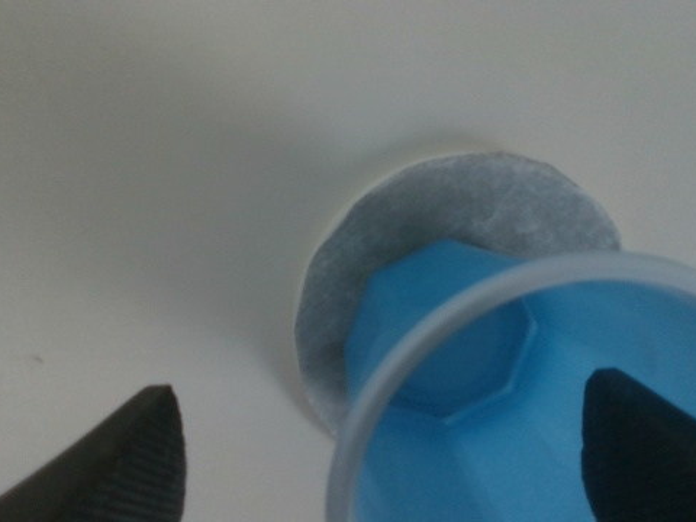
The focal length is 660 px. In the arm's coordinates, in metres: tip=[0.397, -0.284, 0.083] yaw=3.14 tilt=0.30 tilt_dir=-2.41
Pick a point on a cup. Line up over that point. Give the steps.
Cup: pixel (454, 334)
Where the gripper would land: (341, 357)
Gap right in the image ≈ 0.029 m
Gap up in the image ≈ 0.003 m
Image right, in the arm's axes = (cos(yaw), sin(yaw)) = (cos(3.14), sin(3.14)) = (-1.000, 0.002)
Image up, in the arm's axes = (-sin(yaw), cos(yaw)) = (-0.002, -1.000)
Move = gap right × image right + gap up × image up = 0.029 × (-1.000, 0.002) + 0.003 × (-0.002, -1.000) = (-0.029, -0.003) m
New position = tip + move = (0.397, -0.284) + (-0.029, -0.003) = (0.368, -0.287) m
Length of the move = √((-0.029)² + (-0.003)²) = 0.029 m
Lined up to begin with (within 0.02 m)? 0.029 ≥ 0.02, so no
